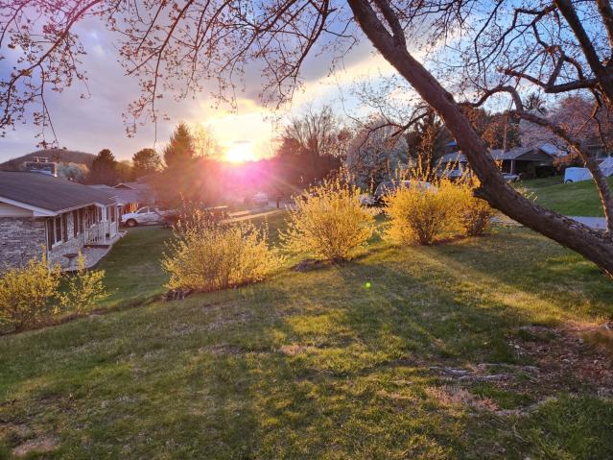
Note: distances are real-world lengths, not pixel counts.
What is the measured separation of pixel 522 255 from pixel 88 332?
30.9 feet

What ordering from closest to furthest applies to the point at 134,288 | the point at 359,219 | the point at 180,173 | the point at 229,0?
the point at 229,0, the point at 359,219, the point at 134,288, the point at 180,173

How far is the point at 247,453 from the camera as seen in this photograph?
3.13 metres

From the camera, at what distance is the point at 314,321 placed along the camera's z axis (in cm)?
658

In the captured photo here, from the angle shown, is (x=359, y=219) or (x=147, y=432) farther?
(x=359, y=219)

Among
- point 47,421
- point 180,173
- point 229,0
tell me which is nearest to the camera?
point 47,421

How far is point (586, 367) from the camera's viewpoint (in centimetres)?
407

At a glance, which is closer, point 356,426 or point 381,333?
point 356,426

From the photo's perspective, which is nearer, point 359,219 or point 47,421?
point 47,421

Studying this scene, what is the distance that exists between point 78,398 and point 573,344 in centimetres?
553

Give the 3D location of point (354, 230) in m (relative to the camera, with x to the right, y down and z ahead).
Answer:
(1.36, 0.00, 11.69)

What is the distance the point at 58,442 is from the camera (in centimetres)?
354

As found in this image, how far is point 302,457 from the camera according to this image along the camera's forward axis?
302 cm

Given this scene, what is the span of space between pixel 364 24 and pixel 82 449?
464 cm

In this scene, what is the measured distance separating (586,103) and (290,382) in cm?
879

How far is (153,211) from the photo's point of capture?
129ft

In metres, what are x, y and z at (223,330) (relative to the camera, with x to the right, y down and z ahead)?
(-1.36, 1.64, 6.68)

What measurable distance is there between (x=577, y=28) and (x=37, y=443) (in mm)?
6513

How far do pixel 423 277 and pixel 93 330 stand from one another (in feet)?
21.8

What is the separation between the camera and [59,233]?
18403 mm

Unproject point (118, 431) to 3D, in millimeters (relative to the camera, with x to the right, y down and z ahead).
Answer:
(-1644, 1762, 3599)

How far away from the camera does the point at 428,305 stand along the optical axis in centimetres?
669

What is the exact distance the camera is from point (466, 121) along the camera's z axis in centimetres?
397
